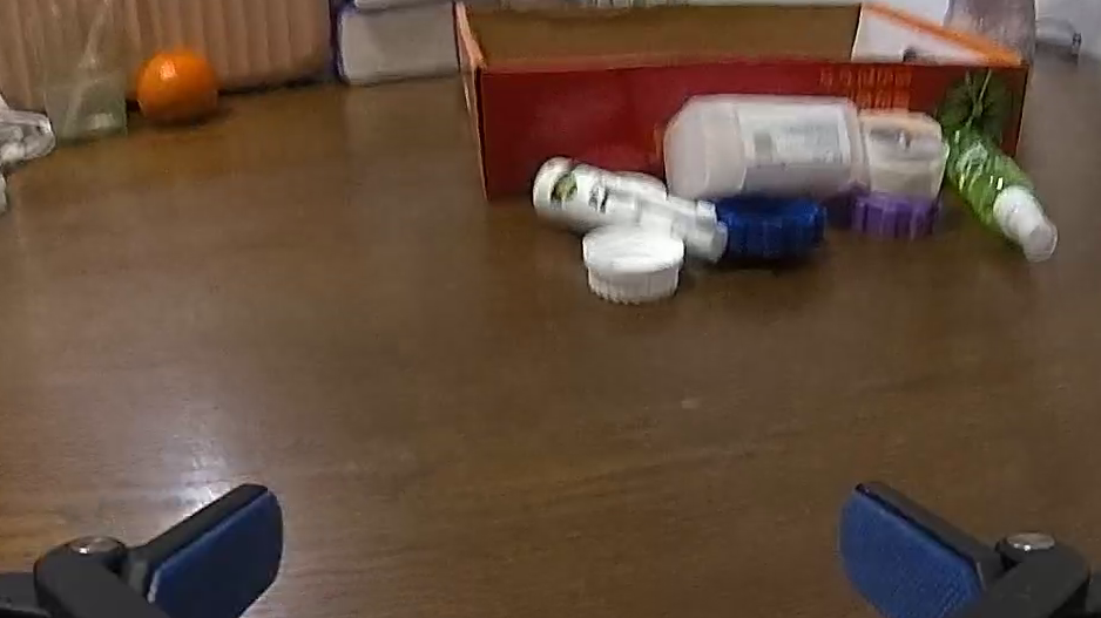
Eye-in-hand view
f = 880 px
1. With x growing to the right, is centre_x minus the white cap @ (1021, 216)'s x less than zero?
Yes
2. From the camera's view, can you rule out the white cap @ (1021, 216) being to the left of the white bottle @ (728, 147)?
Yes
